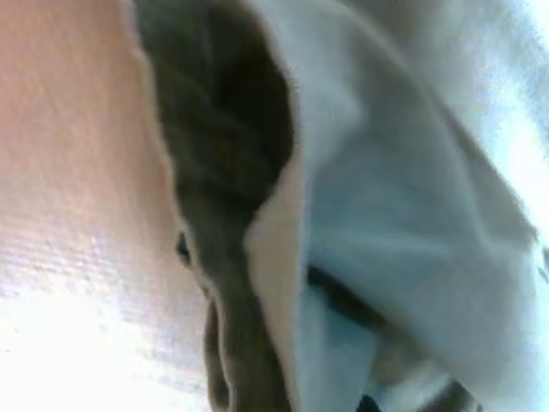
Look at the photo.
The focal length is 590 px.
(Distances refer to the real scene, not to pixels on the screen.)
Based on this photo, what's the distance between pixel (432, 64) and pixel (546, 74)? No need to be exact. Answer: 2 inches
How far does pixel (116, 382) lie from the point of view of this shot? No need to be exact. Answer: 8 inches
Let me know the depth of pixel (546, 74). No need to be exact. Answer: 9 inches
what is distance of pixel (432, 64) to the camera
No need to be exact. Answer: 9 inches
